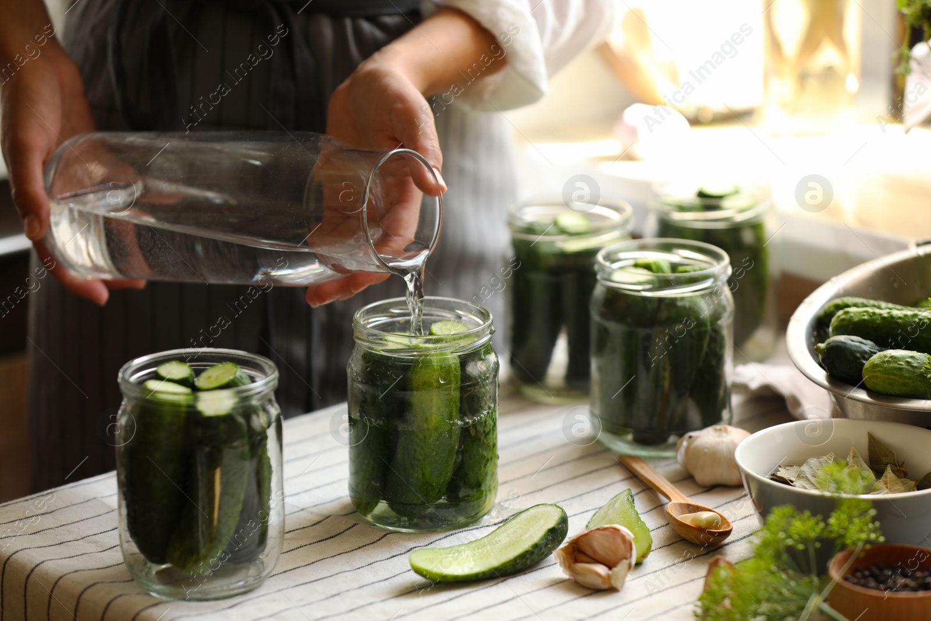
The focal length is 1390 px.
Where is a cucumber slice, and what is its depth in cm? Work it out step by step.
Position in the image: (497, 547)
Edge pixels: (419, 574), (568, 523)
Size in pixels = sqrt((568 - 419)^2 + (574 - 523)^2) = 157 px
Actual size: about 9.6 cm
Depth = focal length * actual size / size in pixels = 1390 * 9.6 / 157 = 85.0 cm
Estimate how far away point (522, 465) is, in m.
1.007
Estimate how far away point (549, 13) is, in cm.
115.3
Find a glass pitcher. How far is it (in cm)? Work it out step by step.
Position in the image: (237, 206)
Edge pixels: (50, 204), (441, 212)
Size in pixels = sqrt((441 - 50)^2 + (212 - 204)^2) = 391 px
Actual size: about 26.7 cm
Depth = focal length * actual size / size in pixels = 1390 * 26.7 / 391 = 94.9 cm
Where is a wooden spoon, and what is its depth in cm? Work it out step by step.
Position in the image: (678, 504)
Edge pixels: (617, 456), (720, 542)
Size in pixels = sqrt((720 - 617)^2 + (542 - 456)^2) = 134 px
Actual size: about 8.7 cm
Depth = focal length * actual size / size in pixels = 1390 * 8.7 / 134 = 90.2 cm
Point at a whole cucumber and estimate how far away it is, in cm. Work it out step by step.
Position in the image: (155, 471)
Edge pixels: (149, 560), (160, 393)
Size in pixels = sqrt((160 - 149)^2 + (560 - 393)^2) = 167 px
Actual size: about 9.6 cm
Depth = focal length * actual size / size in pixels = 1390 * 9.6 / 167 = 79.9 cm
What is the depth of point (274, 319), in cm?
117.2
